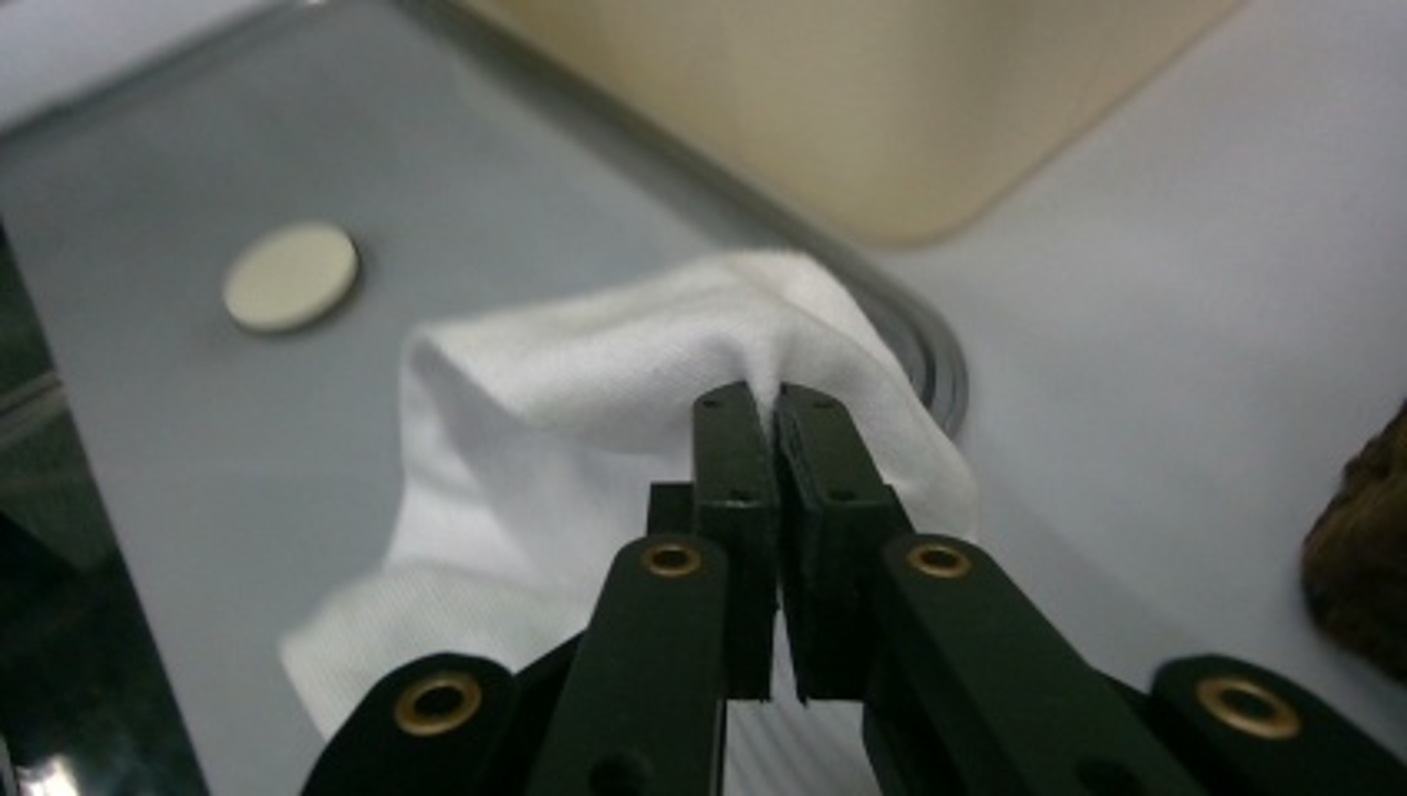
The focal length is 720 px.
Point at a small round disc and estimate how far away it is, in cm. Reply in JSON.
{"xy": [290, 280], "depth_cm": 18.9}
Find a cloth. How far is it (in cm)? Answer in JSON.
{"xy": [582, 449], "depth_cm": 12.5}
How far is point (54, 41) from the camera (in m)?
0.292
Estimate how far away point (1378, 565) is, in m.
0.103
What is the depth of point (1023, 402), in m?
0.149
